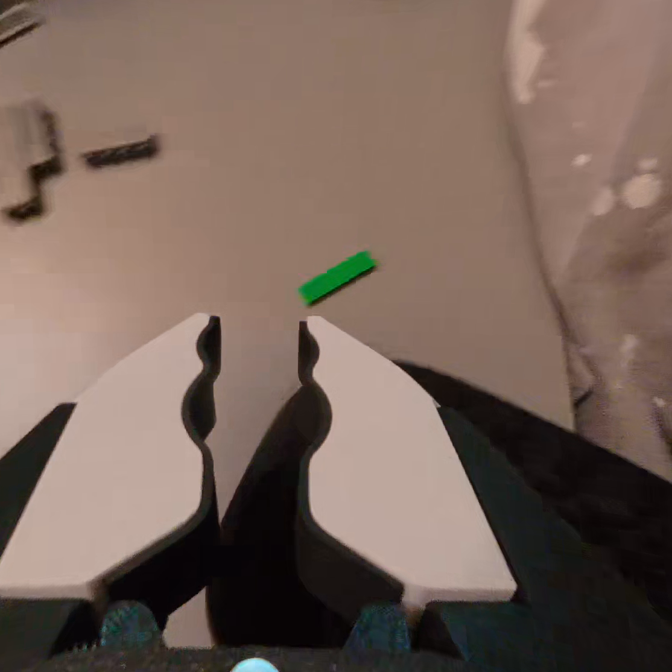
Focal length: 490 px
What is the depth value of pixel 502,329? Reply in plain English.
In this image, the depth of pixel 502,329 is roughly 20.2 cm.
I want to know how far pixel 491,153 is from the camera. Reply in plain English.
From the look of it, pixel 491,153 is 22.2 cm from the camera.
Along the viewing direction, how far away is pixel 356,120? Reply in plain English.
Along the camera's viewing axis, pixel 356,120 is 22.0 cm out.
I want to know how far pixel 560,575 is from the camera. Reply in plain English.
The range from the camera to pixel 560,575 is 6.9 cm.
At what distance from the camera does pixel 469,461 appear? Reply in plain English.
The distance between the lens and pixel 469,461 is 8.6 cm.
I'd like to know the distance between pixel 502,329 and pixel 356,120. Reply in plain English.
A string stretched from pixel 502,329 to pixel 356,120 would measure 10.8 cm.
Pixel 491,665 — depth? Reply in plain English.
From the look of it, pixel 491,665 is 5.7 cm from the camera.
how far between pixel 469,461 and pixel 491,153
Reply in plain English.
In the real scene, pixel 469,461 and pixel 491,153 are separated by 17.3 cm, point to point.
